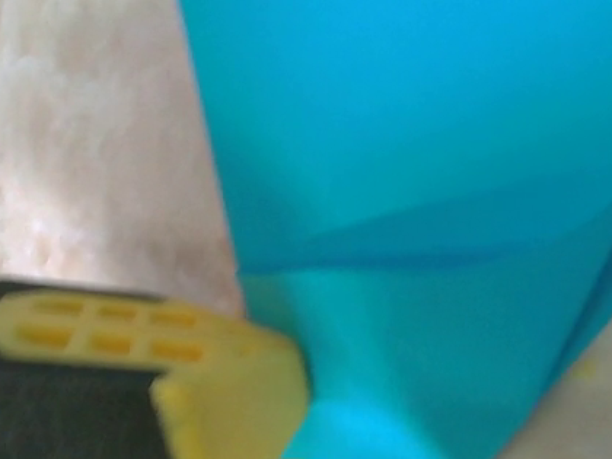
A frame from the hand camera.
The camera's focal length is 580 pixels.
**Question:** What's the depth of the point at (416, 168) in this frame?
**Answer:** 3.8 in

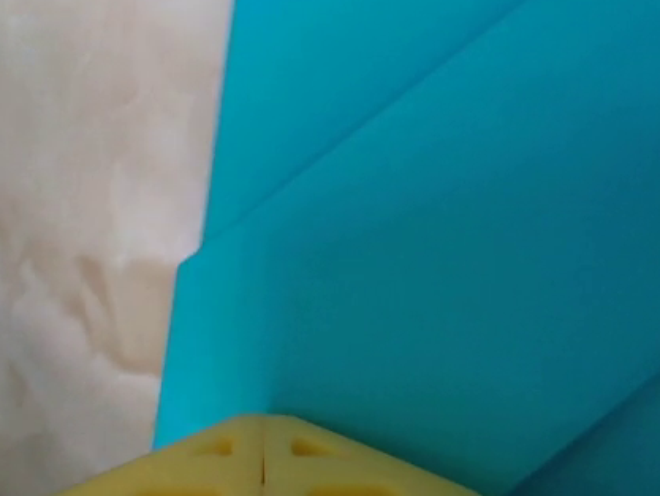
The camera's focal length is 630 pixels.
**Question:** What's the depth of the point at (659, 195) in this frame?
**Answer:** 2.4 in

